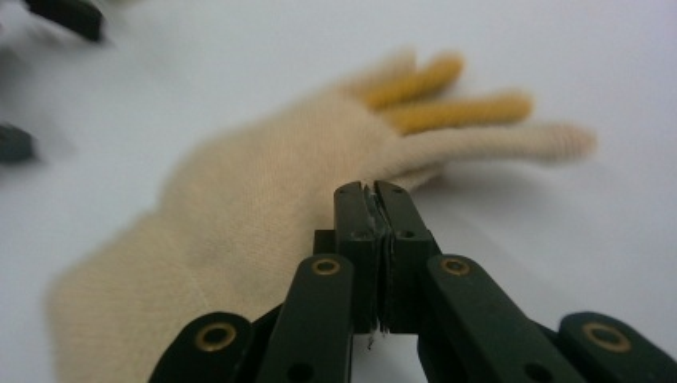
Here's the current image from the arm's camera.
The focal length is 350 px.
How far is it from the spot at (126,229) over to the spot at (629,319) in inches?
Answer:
7.6 in
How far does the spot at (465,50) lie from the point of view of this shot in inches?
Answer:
7.4 in
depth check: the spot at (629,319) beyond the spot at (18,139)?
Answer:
No
